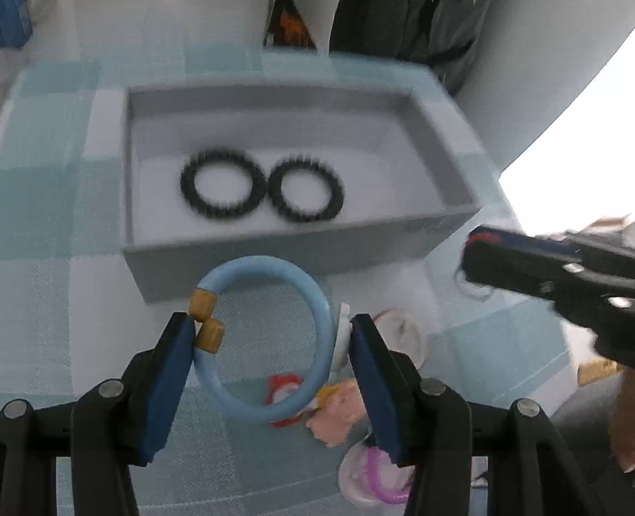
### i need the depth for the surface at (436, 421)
0.070 metres

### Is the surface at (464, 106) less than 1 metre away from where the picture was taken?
Yep

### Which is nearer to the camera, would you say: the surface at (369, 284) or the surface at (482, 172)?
The surface at (369, 284)

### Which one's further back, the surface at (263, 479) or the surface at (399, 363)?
The surface at (263, 479)

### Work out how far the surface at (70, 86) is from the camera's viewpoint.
0.196 metres

